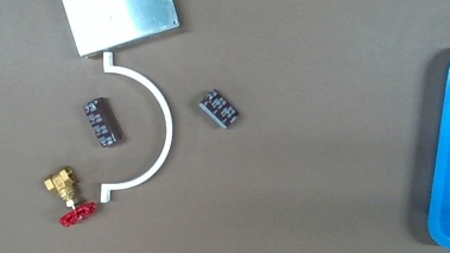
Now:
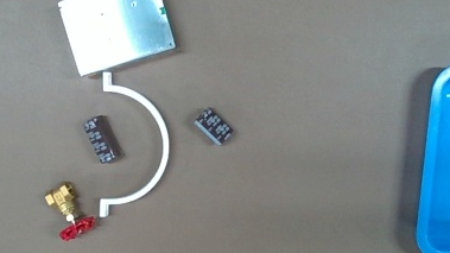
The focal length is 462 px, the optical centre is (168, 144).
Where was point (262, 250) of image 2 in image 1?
[268, 236]
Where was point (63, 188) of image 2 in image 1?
[63, 172]
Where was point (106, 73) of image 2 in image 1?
[106, 53]
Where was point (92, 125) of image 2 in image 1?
[92, 107]
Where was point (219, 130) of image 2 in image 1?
[224, 112]
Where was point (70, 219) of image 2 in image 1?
[70, 204]
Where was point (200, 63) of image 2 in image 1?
[204, 43]
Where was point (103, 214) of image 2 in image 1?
[104, 199]
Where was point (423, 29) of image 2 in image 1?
[439, 7]
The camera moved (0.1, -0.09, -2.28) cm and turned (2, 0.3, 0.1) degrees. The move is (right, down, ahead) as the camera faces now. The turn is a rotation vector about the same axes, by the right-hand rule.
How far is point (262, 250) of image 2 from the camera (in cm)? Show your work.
Same point in image 1: (268, 236)
Lens distortion: small
With the camera's turn undone = (268, 236) rotated by (-2, -0.3, -0.1) degrees = (266, 253)
Disparity in x = 266 − 262 = 4 px, too small to triangulate
Estimated depth ≈ 65.4 cm
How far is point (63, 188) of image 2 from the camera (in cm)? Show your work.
Same point in image 1: (63, 172)
Lens distortion: small
With the camera's turn undone = (63, 172) rotated by (-2, -0.3, -0.1) degrees = (60, 188)
Disparity in x = 60 − 63 = -3 px, too small to triangulate
Estimated depth ≈ 63.4 cm
